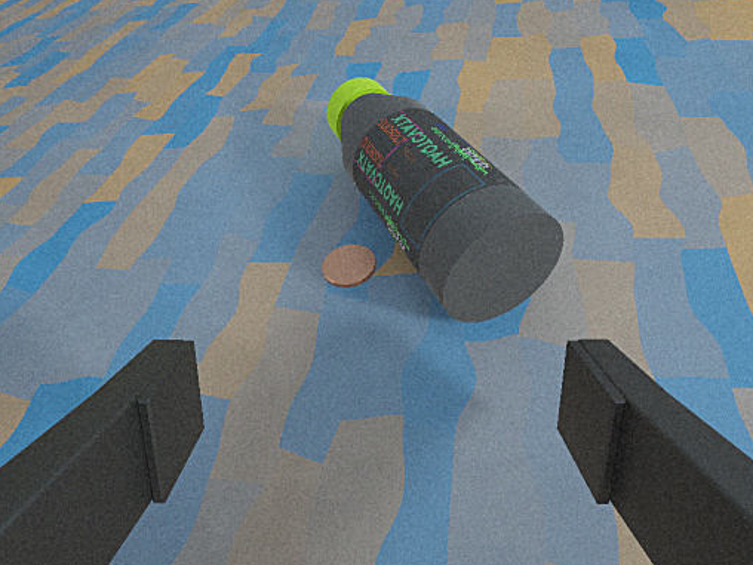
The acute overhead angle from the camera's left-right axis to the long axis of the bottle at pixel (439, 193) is 66 deg.
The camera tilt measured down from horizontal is 48 deg.
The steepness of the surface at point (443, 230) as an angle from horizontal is 43 deg.
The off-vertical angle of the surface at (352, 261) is 90 deg.
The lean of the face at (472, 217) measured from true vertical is 71 deg.
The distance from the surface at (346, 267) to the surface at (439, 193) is 53 mm.
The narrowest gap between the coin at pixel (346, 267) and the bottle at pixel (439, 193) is 11 mm.
